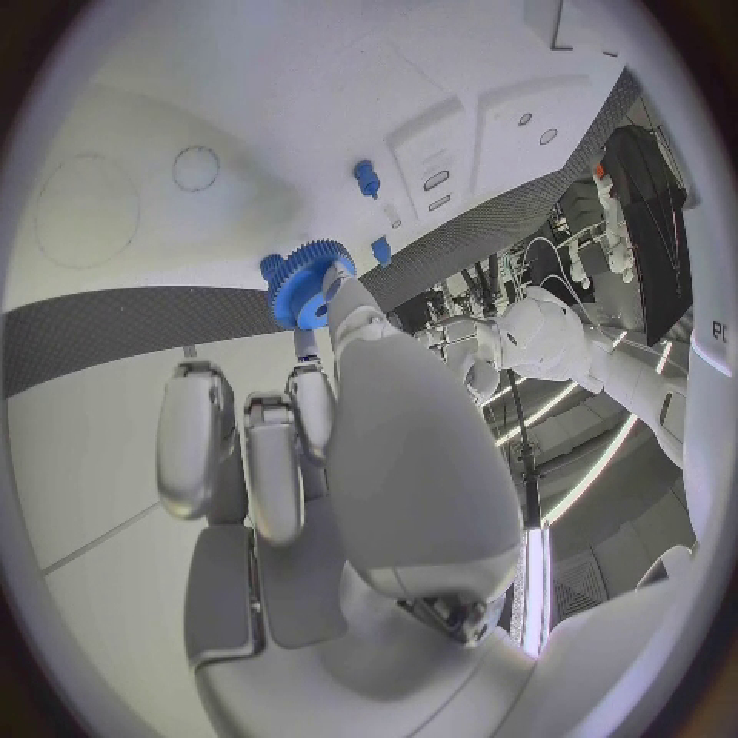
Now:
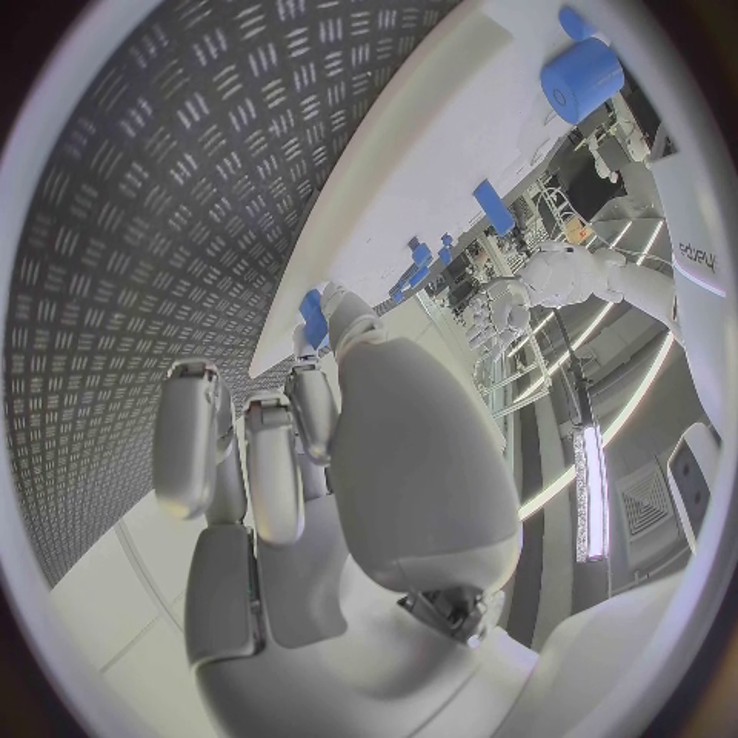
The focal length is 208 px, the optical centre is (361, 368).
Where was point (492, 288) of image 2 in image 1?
[453, 326]
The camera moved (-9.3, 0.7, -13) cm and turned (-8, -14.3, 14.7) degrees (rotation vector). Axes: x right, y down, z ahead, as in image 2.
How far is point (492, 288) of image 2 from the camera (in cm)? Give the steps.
Match in image 1: (453, 326)
Lens distortion: too large to triangulate
Depth by eye ≈ 37.7 cm
